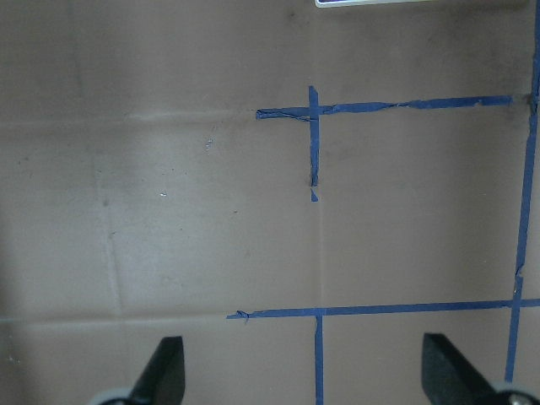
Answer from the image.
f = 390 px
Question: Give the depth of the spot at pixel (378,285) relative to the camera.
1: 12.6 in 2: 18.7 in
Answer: 2

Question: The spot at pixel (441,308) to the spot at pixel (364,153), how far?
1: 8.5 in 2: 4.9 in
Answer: 1

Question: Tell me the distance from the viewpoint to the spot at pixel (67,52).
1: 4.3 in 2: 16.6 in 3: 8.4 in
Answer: 2

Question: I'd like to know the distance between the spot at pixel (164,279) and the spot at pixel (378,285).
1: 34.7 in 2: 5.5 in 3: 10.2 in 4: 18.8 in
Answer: 3

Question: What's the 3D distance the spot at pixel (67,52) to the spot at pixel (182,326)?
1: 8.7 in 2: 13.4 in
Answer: 2

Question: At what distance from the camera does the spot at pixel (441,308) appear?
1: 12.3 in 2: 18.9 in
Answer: 2

